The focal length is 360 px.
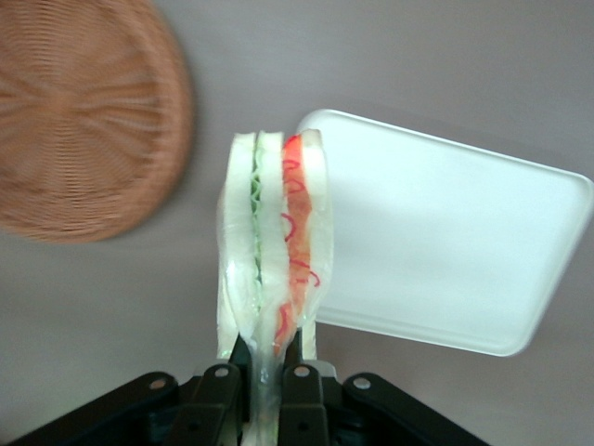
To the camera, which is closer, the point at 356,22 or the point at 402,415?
the point at 402,415

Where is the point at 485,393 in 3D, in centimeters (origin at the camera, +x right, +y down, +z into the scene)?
(27.9, 24.8, 53.6)

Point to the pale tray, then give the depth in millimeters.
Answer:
(455, 246), 466 millimeters

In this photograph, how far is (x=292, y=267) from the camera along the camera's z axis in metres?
0.140

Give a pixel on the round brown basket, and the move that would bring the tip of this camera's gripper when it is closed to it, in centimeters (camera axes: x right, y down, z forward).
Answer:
(78, 117), offset (-23.2, -17.4, 23.2)

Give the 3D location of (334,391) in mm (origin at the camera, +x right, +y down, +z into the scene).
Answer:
(11, 52, 113)

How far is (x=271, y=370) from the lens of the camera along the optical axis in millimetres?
127

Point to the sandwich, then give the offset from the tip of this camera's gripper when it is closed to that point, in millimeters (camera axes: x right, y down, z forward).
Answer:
(275, 252), offset (3, -43, -25)

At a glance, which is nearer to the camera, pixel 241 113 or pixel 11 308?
pixel 241 113

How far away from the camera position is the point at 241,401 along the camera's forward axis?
117 millimetres

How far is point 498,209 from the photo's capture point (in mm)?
454

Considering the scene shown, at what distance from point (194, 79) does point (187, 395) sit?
0.368 m

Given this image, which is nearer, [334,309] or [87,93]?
[87,93]

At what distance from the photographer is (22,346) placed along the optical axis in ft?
1.585

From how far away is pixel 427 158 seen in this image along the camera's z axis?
433mm

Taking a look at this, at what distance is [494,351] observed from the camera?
51.5cm

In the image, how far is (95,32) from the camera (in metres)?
0.371

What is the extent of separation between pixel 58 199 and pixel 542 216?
596mm

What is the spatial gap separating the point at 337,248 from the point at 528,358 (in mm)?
334

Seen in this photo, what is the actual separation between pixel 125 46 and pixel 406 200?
0.358 metres
